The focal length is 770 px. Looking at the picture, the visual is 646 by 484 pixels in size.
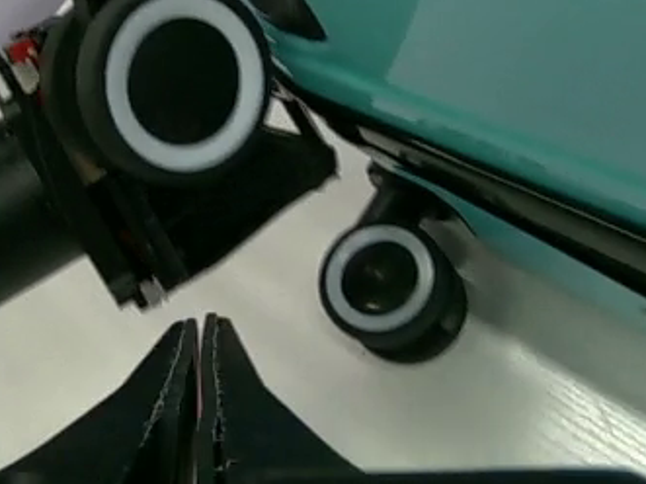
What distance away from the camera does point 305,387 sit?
0.371 m

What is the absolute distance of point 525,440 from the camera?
316mm

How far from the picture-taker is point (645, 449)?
0.972 ft

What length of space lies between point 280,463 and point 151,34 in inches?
5.25

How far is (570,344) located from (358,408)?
0.095m

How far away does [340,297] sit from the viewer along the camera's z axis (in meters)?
0.333

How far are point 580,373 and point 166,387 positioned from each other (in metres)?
0.247

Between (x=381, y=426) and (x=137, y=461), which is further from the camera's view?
(x=381, y=426)

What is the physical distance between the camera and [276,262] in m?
0.409

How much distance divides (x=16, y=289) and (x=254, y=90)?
10.3 cm

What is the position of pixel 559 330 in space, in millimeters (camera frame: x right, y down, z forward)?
(95, 36, 329)

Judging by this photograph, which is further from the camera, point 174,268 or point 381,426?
point 381,426

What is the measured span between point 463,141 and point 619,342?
14.6 centimetres

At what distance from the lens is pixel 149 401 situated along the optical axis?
99 millimetres

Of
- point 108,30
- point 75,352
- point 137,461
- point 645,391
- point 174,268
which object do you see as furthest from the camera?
point 75,352

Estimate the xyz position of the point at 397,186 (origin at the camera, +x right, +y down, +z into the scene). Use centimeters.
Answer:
(3.2, -2.4, 34.6)

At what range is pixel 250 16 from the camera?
0.194m

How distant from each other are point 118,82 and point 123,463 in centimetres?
12.5

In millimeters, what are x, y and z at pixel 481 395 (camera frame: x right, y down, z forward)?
(65, 64, 332)

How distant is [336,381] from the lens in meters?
0.364

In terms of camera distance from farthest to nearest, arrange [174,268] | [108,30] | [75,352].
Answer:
[75,352], [174,268], [108,30]

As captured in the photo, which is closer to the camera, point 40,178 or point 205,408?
point 205,408

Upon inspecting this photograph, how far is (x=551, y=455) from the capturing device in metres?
0.309
